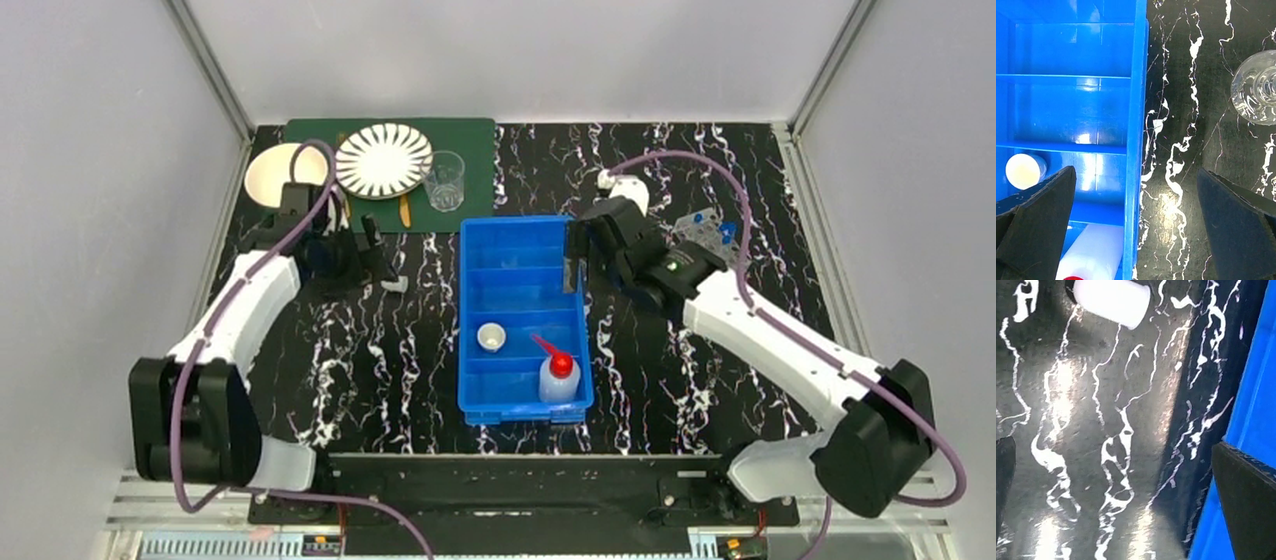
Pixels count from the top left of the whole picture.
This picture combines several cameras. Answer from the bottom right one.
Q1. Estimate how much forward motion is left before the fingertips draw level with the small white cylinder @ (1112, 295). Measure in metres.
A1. 0.096 metres

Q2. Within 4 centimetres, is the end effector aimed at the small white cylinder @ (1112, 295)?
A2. yes

